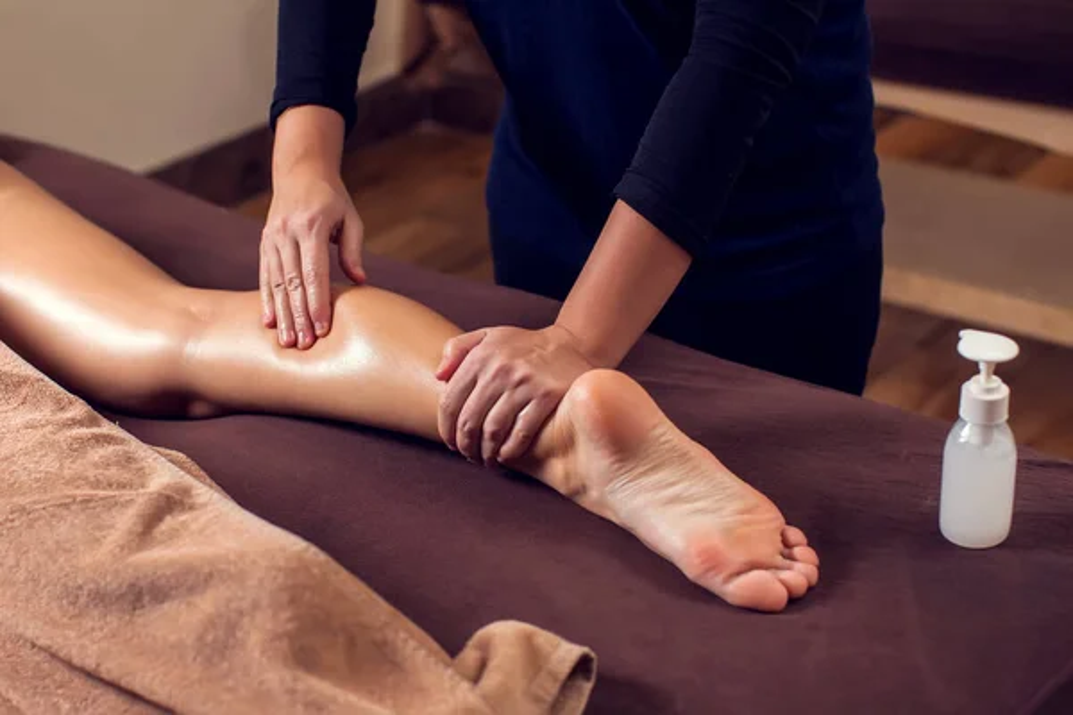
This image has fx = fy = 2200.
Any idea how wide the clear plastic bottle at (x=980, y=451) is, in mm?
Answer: 52 millimeters.
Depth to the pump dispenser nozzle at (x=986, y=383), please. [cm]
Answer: 156.2 centimeters.
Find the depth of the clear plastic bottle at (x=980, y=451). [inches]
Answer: 62.7 inches.
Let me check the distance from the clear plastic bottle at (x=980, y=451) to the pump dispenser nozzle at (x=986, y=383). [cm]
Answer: 5.8 centimeters.
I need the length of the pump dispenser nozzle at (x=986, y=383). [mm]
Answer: 64 millimeters.
